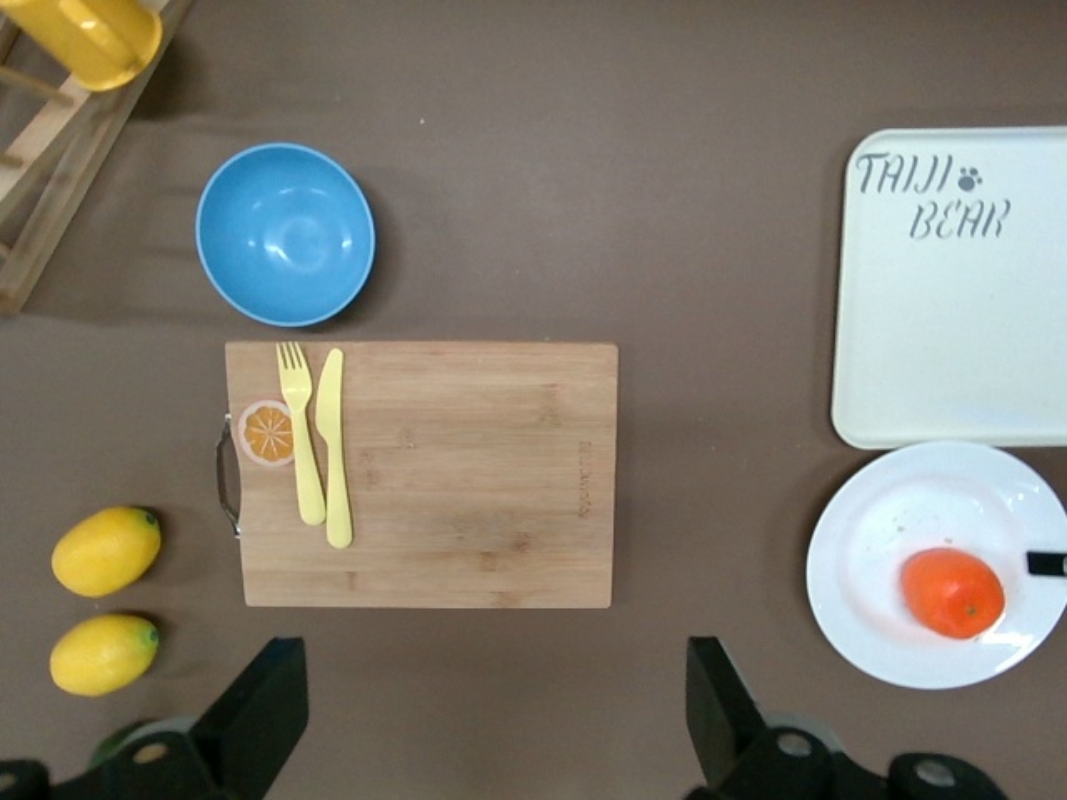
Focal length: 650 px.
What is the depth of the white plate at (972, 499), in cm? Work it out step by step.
Physical size: about 20.7 cm
Edge pixels: (807, 565), (1026, 565)
Size in pixels = 1026 - 807 = 219 px
Distance from the camera = focal length * physical size / size in pixels = 650 * 20.7 / 219 = 61.4 cm
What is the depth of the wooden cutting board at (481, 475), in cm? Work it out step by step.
Physical size: about 32.3 cm
Edge pixels: (240, 475), (614, 475)
Size in pixels = 614 - 240 = 374 px
Distance from the camera = focal length * physical size / size in pixels = 650 * 32.3 / 374 = 56.1 cm
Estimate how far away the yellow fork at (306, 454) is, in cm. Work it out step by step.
Physical size: about 15.7 cm
Edge pixels: (290, 342), (316, 523)
Size in pixels = sqrt((316 - 290)^2 + (523 - 342)^2) = 183 px
Distance from the camera = focal length * physical size / size in pixels = 650 * 15.7 / 183 = 55.8 cm
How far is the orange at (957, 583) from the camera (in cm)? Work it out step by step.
Physical size: about 7.2 cm
Edge pixels: (920, 622), (980, 561)
Size in pixels = sqrt((980 - 920)^2 + (622 - 561)^2) = 86 px
Distance from the camera = focal length * physical size / size in pixels = 650 * 7.2 / 86 = 54.4 cm
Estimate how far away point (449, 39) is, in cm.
51.2
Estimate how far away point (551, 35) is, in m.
0.512
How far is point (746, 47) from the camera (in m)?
0.515
